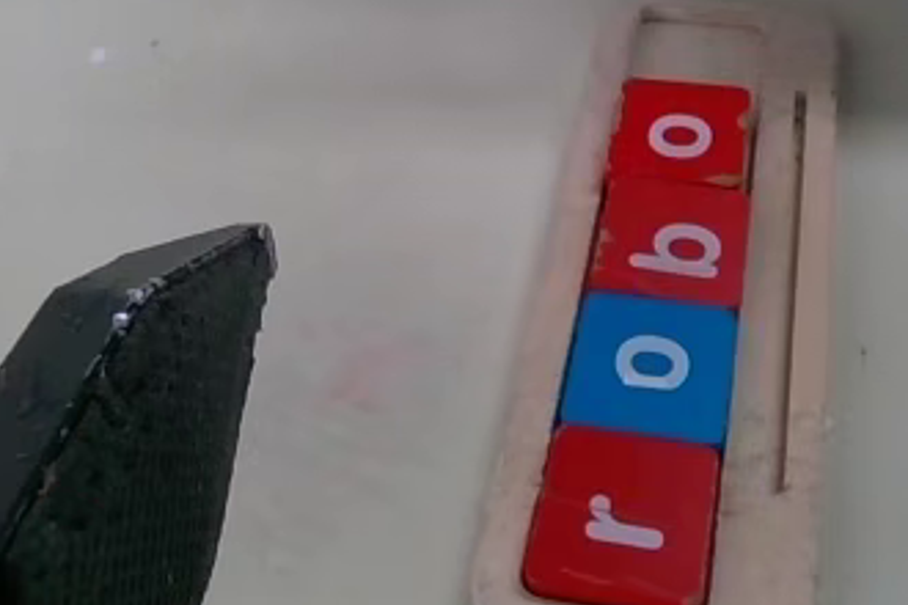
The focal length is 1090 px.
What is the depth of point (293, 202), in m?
0.246
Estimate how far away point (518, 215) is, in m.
0.244
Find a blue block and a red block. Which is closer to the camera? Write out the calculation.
Blue block: pixel (650, 364), depth ~ 21.1 cm
Red block: pixel (620, 537), depth ~ 18.9 cm
Depths: 18.9 < 21.1
Closer to the camera: red block
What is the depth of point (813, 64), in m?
0.272
